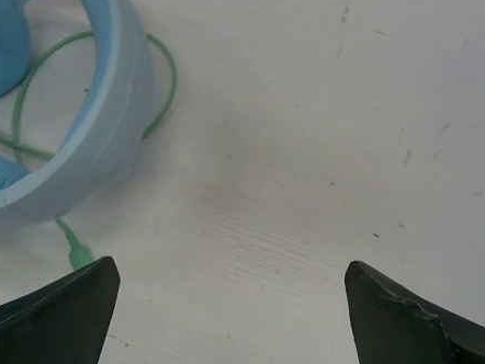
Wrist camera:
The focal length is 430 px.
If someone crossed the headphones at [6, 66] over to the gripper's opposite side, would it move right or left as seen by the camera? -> right
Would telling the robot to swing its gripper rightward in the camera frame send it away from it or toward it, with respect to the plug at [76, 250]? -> away from it
